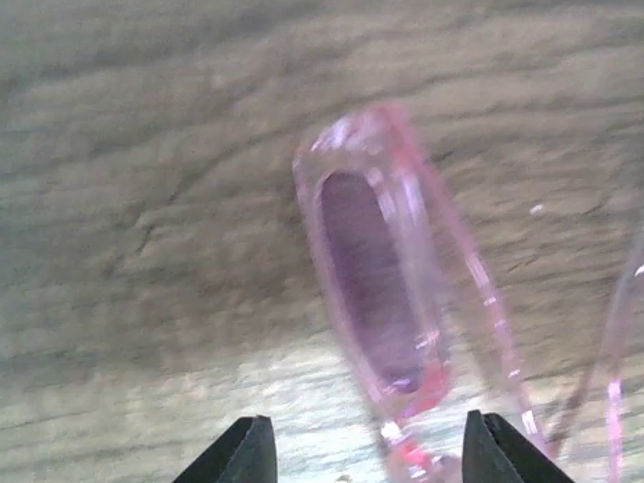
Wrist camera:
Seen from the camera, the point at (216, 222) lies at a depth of 134 mm.
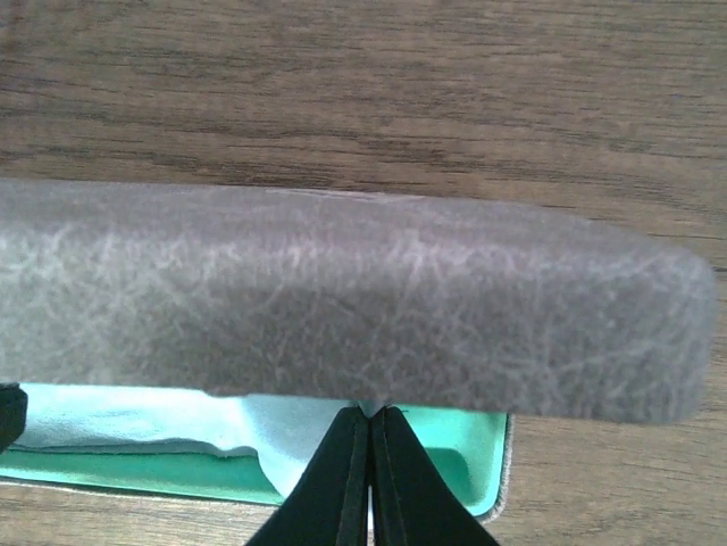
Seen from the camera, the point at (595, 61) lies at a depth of 115 mm.
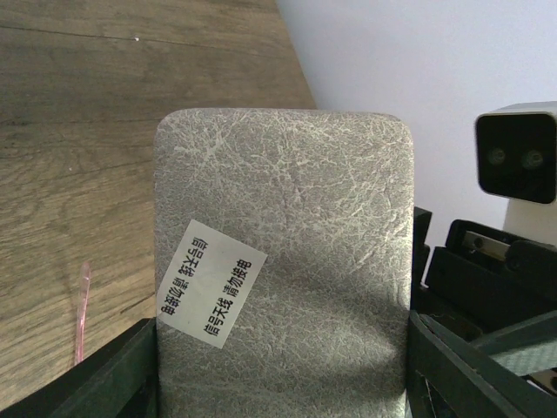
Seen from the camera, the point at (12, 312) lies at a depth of 214 mm.
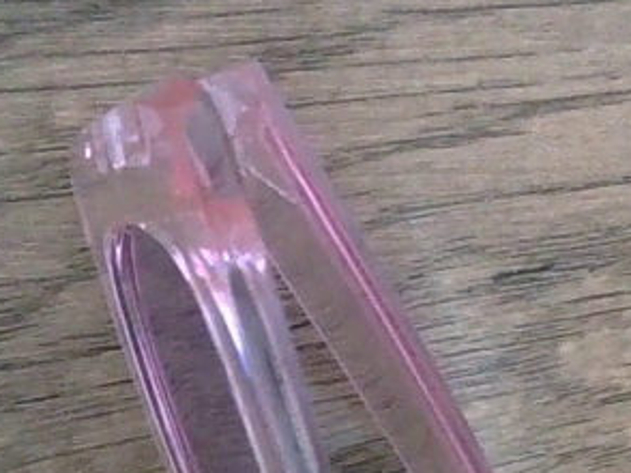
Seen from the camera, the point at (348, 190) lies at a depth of 101 mm.
